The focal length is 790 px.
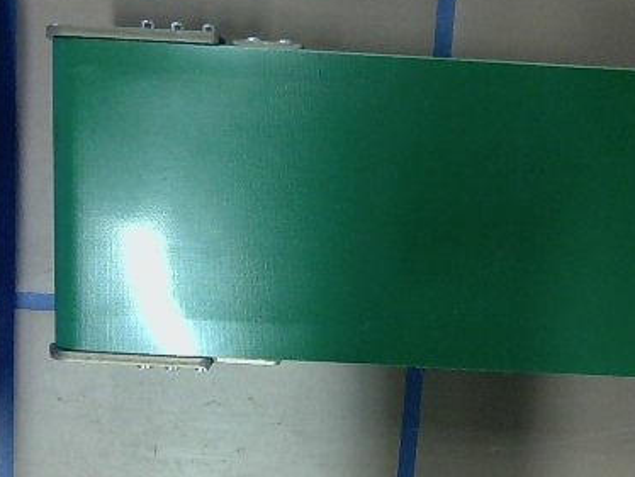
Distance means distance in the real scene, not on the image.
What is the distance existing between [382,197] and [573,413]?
0.623 ft

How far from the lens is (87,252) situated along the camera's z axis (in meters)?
0.384

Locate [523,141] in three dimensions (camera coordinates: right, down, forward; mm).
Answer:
(98, -46, 370)

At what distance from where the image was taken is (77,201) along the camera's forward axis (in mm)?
382

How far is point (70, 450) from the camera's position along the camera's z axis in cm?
46.9

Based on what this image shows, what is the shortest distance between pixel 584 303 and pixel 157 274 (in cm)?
20.8

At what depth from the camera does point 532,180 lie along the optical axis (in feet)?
1.222

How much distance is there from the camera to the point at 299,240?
0.380 m

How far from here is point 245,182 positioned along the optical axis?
0.378 meters

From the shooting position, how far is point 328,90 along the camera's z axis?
371mm

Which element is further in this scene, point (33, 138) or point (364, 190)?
point (33, 138)

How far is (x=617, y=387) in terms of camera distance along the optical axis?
17.85 inches

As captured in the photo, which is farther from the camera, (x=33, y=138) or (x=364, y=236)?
(x=33, y=138)

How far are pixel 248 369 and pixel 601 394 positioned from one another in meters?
0.209

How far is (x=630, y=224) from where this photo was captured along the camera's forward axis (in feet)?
1.223

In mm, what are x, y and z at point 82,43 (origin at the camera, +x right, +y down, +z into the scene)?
(-108, -89, 373)

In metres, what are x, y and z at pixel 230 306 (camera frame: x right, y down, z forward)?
(-0.042, 0.033, 0.384)

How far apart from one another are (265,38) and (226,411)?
0.703 ft

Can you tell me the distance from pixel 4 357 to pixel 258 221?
0.191 meters

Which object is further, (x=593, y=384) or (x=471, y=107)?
(x=593, y=384)
